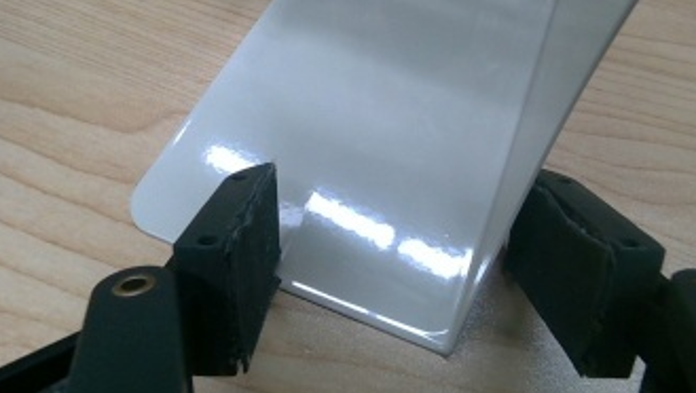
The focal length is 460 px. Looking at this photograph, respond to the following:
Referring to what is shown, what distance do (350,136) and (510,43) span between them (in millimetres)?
60

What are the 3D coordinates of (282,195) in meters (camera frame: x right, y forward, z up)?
(-0.016, 0.117, 0.000)

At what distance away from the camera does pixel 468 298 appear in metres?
0.103

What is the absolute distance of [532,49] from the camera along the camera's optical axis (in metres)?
0.138

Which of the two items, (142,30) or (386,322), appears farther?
(142,30)

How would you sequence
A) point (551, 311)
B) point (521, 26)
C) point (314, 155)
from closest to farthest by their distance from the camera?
1. point (551, 311)
2. point (314, 155)
3. point (521, 26)

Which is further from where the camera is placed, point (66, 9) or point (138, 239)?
point (66, 9)

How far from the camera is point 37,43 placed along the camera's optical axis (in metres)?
0.146

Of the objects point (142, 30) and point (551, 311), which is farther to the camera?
point (142, 30)

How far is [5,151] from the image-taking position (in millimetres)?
126

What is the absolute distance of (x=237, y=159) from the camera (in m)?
0.122

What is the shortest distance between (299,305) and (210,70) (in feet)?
0.253

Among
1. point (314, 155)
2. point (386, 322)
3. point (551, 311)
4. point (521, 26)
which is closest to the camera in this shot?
point (551, 311)

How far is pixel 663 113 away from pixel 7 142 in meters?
0.183

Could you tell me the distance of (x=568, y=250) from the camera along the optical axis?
74 mm

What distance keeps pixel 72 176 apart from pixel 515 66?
5.01 inches

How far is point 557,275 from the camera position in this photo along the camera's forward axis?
0.255ft

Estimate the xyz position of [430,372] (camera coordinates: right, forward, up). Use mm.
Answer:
(17, 97, -37)

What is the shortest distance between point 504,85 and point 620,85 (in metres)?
0.034

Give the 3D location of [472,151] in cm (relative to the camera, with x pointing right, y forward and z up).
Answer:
(3.3, 12.1, 1.2)

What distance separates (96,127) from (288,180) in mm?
58

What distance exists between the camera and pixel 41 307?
105 mm

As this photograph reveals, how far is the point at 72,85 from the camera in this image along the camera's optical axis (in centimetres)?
13.7
